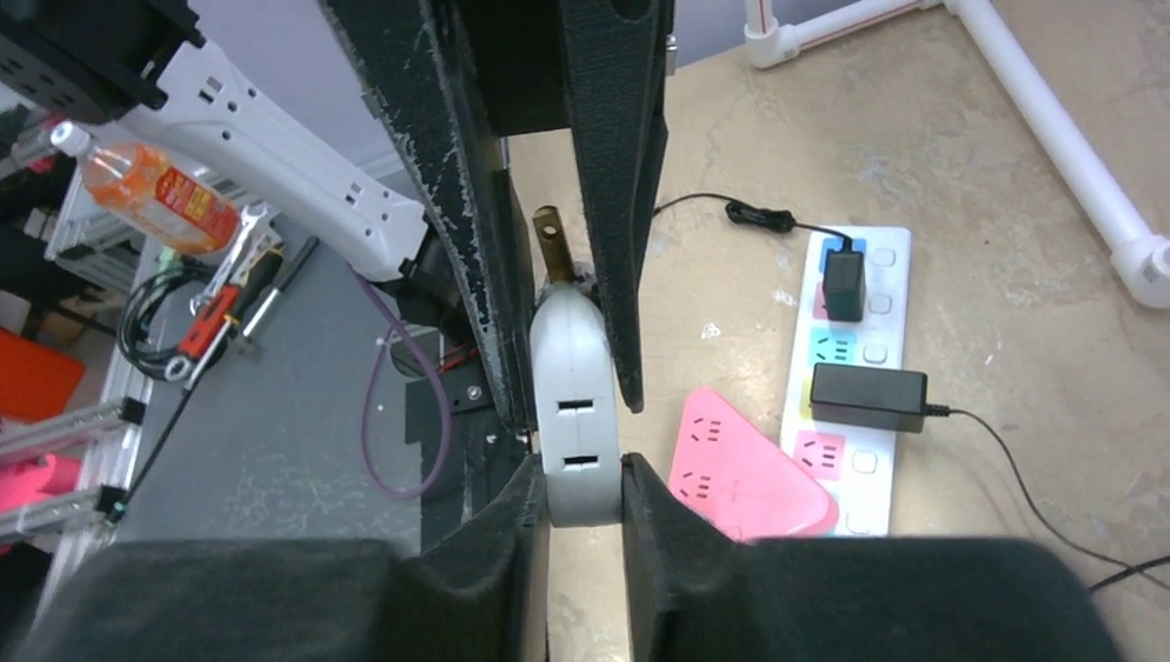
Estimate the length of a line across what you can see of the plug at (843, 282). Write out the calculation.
True size ≈ 5.7 cm
Edges: (843, 247), (843, 320)
Size in the image = 320 - 247 = 73 px
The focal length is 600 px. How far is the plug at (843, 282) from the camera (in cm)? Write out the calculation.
Distance from the camera = focal length * true size / size in the image = 600 * 5.7 / 73 = 46.8 cm
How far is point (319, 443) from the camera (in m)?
0.624
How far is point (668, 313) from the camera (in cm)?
55.9
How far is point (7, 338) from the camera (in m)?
1.850
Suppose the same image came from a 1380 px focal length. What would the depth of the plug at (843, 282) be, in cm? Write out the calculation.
Distance from the camera = focal length * true size / size in the image = 1380 * 5.7 / 73 = 107.8 cm
